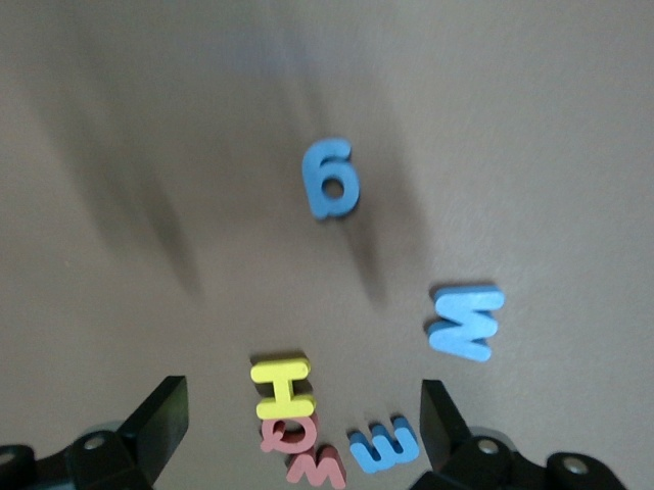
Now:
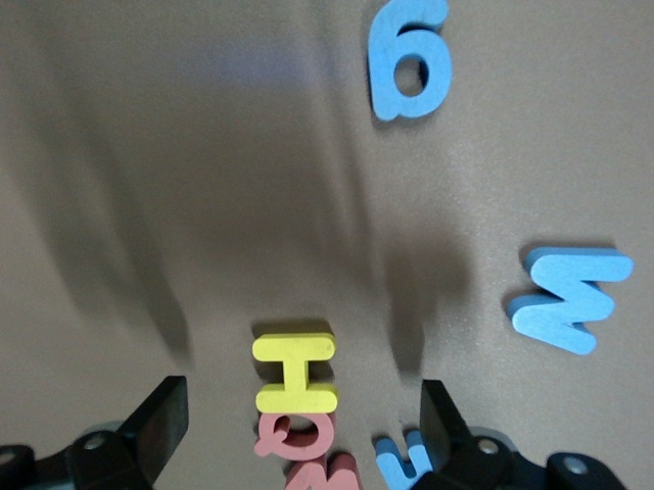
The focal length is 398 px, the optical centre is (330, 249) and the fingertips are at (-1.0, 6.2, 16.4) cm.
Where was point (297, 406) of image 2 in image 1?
[286, 413]
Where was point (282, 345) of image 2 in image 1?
[271, 370]
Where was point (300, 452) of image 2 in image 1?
[294, 447]
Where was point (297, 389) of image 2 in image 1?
[284, 401]
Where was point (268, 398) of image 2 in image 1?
[264, 408]
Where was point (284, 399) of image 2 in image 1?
[276, 408]
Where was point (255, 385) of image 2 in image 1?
[256, 399]
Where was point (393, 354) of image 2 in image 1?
[353, 371]
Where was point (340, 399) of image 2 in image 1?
[318, 405]
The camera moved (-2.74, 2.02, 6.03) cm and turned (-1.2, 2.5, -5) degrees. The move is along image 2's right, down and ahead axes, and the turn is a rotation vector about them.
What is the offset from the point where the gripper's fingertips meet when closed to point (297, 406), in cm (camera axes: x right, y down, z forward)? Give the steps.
Match in image 1: (286, 413)
Lens distortion: small
With the camera's turn undone = (286, 413) rotated by (1.2, -2.5, 5) degrees = (255, 399)
Parallax in x = 255 - 297 = -42 px
Pixels from centre = 255 - 330 = -75 px
Depth = (focal length * move right - pixels from centre * move ahead) / parallax = (398 * (-2.74) - (-75) * 6.03) / (-42) = (-1090.52 - (-452.25)) / (-42) = -638.27 / (-42) = 15.2 cm
Right of the camera = (x - centre x) * depth / focal length = (297 - 330) * 15.2 / 398 = -1.3 cm
Down from the camera = (y - centre y) * depth / focal length = (406 - 249) * 15.2 / 398 = 6.0 cm
Offset = (right, down, depth) - fingertips = (-1.3, 6.0, 15.2) - (-1.0, 6.2, 16.4) = (-0.3, -0.2, -1.2) cm
Between the fingers? yes
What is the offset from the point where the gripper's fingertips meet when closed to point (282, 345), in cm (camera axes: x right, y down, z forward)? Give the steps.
Match in image 1: (271, 370)
Lens distortion: small
With the camera's turn undone = (271, 370) rotated by (1.2, -2.5, 5) degrees = (244, 356)
Parallax in x = 244 - 282 = -38 px
Pixels from centre = 244 - 330 = -86 px
Depth = (focal length * move right - pixels from centre * move ahead) / parallax = (398 * (-2.74) - (-86) * 6.03) / (-38) = (-1090.52 - (-518.58)) / (-38) = -571.94 / (-38) = 15.1 cm
Right of the camera = (x - centre x) * depth / focal length = (282 - 330) * 15.1 / 398 = -1.8 cm
Down from the camera = (y - centre y) * depth / focal length = (345 - 249) * 15.1 / 398 = 3.6 cm
Offset = (right, down, depth) - fingertips = (-1.8, 3.6, 15.1) - (-1.0, 6.2, 16.4) = (-0.8, -2.6, -1.3) cm
Between the fingers? no
